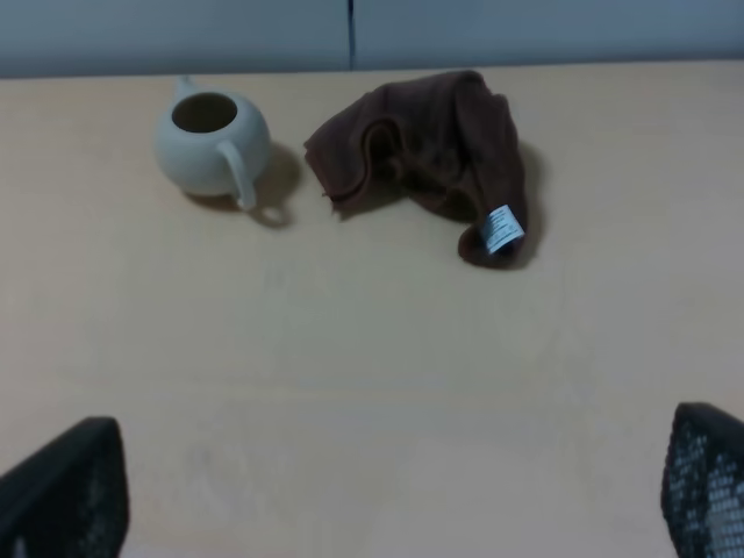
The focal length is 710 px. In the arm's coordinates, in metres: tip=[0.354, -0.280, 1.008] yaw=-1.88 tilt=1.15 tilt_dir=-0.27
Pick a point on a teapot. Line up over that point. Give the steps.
Teapot: pixel (210, 145)
Going straight down, the gripper lands: below the image
Gap right in the image ≈ -0.125 m
Gap up in the image ≈ 0.360 m
Image right, in the arm's axes = (cos(yaw), sin(yaw)) = (cos(-1.88), sin(-1.88)) = (-0.304, -0.953)
Image up, in the arm's axes = (-sin(yaw), cos(yaw)) = (0.953, -0.304)
Move = gap right × image right + gap up × image up = -0.125 × (-0.304, -0.953) + 0.360 × (0.953, -0.304) = (0.381, 0.010) m
New position = tip + move = (0.354, -0.280) + (0.381, 0.010) = (0.735, -0.270) m
Length of the move = √(0.381² + 0.010²) = 0.381 m
Lined up already (within 0.02 m)? 0.381 ≥ 0.02, so no
